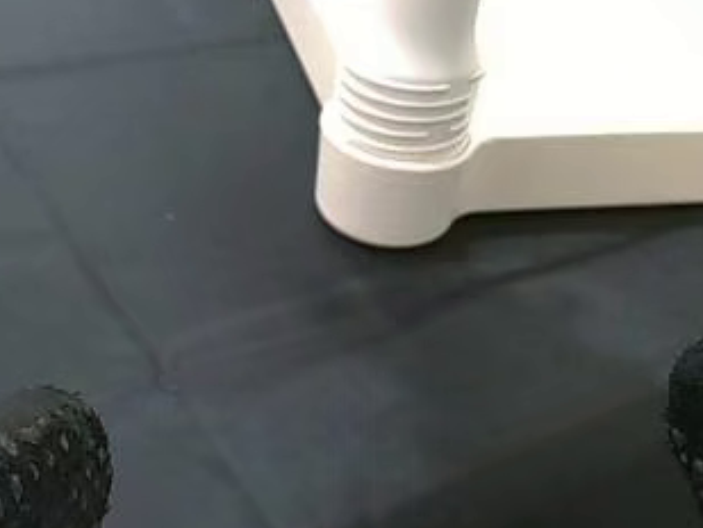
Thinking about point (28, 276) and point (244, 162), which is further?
point (244, 162)

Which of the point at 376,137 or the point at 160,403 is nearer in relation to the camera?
the point at 160,403

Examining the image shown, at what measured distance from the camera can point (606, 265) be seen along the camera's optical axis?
31.9 cm

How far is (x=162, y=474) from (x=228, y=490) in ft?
0.055

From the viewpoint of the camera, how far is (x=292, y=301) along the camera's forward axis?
0.922 feet

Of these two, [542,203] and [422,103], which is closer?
[422,103]

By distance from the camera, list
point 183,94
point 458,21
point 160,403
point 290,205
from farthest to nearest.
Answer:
point 183,94, point 290,205, point 458,21, point 160,403

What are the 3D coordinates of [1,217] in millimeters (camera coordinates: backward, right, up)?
(-292, -110, 15)

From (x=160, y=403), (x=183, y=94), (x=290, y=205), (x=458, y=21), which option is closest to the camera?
(x=160, y=403)

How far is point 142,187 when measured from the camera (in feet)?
1.033

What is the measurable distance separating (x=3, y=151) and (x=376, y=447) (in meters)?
0.172

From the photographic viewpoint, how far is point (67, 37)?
39.0cm

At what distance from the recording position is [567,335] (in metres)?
0.287

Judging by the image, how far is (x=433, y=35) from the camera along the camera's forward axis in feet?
0.915

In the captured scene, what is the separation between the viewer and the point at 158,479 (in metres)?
0.223

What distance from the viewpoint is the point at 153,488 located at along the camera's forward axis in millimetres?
220

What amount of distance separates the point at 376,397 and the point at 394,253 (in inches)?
2.57

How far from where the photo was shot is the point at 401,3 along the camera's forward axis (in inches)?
10.87

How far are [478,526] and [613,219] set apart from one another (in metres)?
0.153

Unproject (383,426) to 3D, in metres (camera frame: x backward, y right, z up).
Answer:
(-0.247, 0.009, -0.044)

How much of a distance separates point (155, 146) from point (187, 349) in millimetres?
104

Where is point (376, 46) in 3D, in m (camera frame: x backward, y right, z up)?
(-0.285, 0.008, 0.065)

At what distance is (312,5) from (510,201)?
0.131 metres
